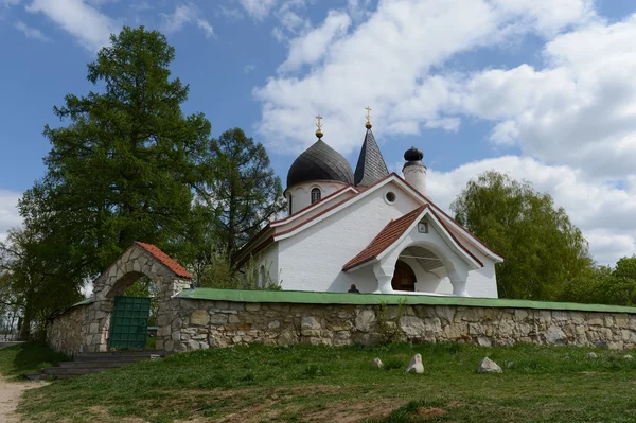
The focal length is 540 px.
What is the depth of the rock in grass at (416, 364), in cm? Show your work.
Edges: (416, 353), (417, 374)
Actual size: about 30.5 cm
Size in the image = sqrt((417 - 416)^2 + (374 - 353)^2) = 21 px
Distance = focal length * actual size / size in the image = 540 * 30.5 / 21 = 784.3 cm
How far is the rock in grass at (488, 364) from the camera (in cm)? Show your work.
Edges: (478, 369), (502, 370)
Actual size: about 35.7 cm
Size in the image = sqrt((502 - 478)^2 + (370 - 369)^2) = 24 px
Distance = focal length * actual size / size in the image = 540 * 35.7 / 24 = 803.2 cm
